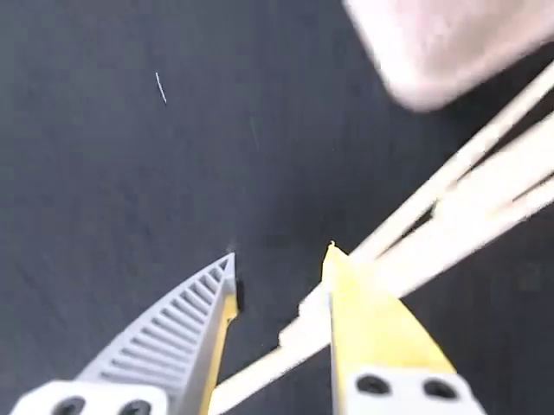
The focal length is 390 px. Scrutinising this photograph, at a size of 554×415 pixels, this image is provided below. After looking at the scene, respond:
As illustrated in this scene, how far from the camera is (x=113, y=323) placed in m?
0.161

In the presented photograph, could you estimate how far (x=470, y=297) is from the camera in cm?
16.6

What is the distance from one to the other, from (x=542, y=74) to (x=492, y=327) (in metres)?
0.107

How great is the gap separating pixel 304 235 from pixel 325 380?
0.061m

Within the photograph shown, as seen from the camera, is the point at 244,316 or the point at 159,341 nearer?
the point at 159,341

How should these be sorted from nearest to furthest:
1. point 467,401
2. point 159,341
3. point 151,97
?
point 467,401 < point 159,341 < point 151,97

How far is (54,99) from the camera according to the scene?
0.508ft

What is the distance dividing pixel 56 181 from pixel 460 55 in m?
0.169

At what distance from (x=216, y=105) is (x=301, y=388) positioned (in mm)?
121

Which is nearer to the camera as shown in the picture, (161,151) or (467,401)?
(467,401)

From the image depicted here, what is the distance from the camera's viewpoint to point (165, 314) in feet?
0.325

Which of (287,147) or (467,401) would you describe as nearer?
(467,401)

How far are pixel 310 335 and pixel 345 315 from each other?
7.4 cm

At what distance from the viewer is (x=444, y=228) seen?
0.161 m

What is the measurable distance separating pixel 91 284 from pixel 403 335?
0.124 metres

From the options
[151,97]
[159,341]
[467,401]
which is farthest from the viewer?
[151,97]

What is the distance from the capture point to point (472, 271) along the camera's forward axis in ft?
0.542

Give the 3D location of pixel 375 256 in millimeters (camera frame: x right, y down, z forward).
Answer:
(45, 22, 163)

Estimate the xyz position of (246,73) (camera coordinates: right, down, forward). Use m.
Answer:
(-0.008, -0.051, 0.156)

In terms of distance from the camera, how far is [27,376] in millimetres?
160

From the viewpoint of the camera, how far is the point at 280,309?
16.3 centimetres

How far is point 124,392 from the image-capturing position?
71 millimetres

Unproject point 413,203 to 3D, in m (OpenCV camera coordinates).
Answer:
(0.060, 0.000, 0.162)
